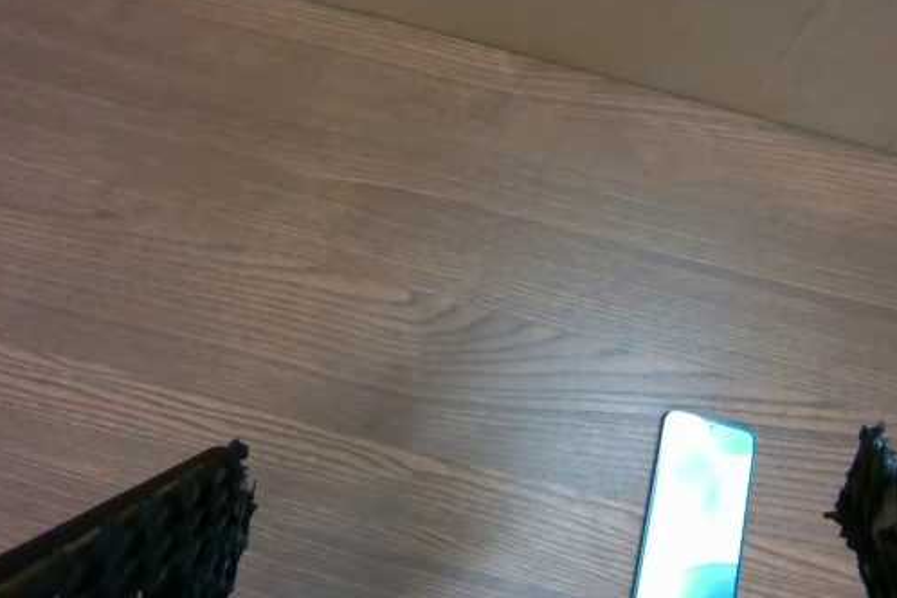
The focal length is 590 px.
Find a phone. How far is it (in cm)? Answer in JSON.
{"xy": [701, 481], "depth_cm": 45.7}
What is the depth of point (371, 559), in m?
0.43
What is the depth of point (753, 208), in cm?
54.0
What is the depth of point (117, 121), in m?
0.51
